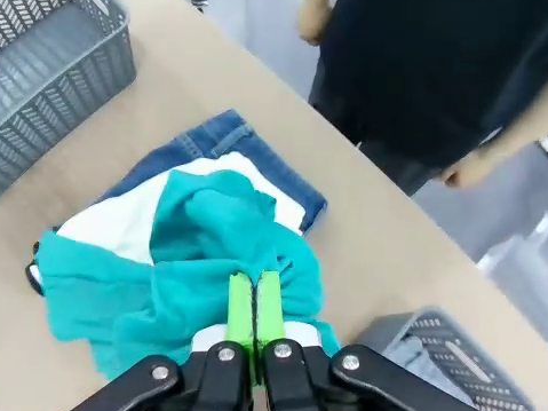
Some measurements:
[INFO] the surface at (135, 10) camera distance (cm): 56
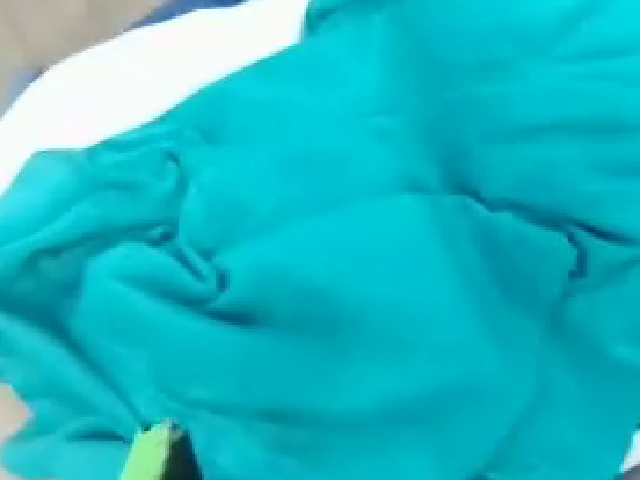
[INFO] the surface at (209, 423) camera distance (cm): 24
